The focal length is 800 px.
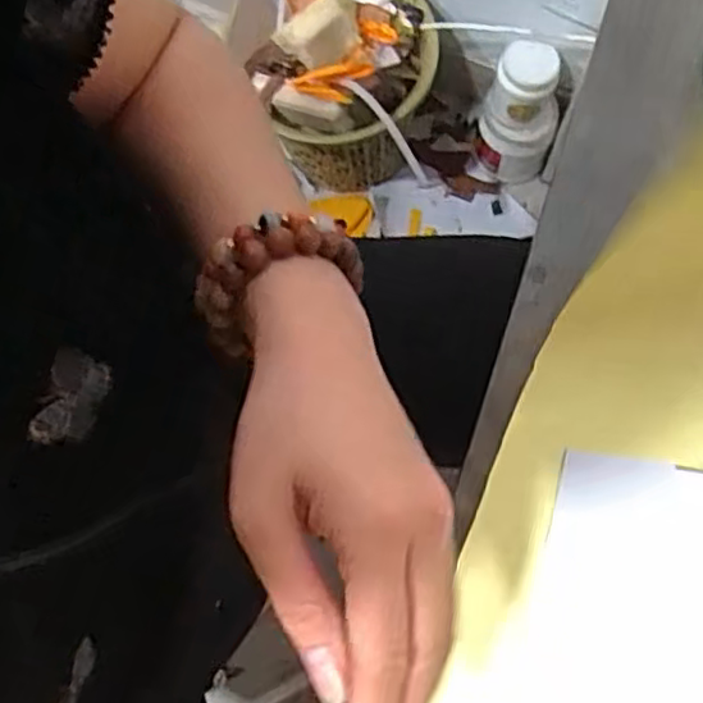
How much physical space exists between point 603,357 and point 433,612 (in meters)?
0.183

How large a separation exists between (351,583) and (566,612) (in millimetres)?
200

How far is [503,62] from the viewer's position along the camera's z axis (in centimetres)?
95.9

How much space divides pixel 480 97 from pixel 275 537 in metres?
0.995

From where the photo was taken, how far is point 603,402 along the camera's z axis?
41.1 cm

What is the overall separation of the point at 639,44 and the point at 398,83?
1.902 feet

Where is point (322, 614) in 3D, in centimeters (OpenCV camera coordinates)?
(-0.8, 8.6, 28.4)

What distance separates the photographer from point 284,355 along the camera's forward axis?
0.309 metres

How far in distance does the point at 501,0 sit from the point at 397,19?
13.2cm

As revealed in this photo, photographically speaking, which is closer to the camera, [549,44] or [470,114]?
[549,44]

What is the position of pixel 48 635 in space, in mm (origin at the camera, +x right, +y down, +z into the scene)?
(-161, 150, 485)

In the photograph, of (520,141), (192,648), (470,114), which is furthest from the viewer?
(470,114)

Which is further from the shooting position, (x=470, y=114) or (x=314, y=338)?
(x=470, y=114)

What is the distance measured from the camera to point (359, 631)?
0.873 ft

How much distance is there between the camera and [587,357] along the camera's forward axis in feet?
1.334

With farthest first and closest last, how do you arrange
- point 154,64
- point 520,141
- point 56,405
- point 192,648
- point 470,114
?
point 470,114 → point 520,141 → point 192,648 → point 154,64 → point 56,405

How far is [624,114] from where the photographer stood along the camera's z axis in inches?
17.74

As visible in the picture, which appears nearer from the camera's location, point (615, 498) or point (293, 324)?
point (293, 324)

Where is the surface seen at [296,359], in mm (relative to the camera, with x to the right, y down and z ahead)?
(-20, 2, 309)

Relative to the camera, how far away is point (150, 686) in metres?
0.484

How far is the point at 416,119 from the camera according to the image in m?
1.193

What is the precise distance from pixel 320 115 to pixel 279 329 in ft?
2.169

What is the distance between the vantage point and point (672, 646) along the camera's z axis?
0.414 m
